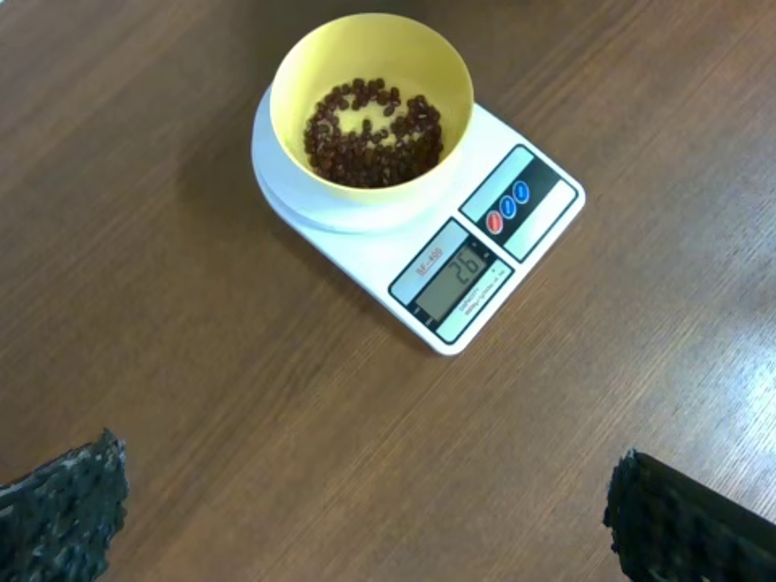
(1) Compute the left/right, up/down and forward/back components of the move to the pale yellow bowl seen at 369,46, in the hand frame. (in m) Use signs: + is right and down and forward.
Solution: (-0.004, -0.066, +0.303)
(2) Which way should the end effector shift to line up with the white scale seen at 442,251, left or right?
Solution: right
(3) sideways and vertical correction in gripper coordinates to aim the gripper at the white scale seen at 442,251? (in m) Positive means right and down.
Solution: (+0.044, +0.057)
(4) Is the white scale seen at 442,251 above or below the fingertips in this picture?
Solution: above
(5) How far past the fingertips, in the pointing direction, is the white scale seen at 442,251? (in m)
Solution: 0.253
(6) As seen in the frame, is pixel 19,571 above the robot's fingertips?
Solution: no
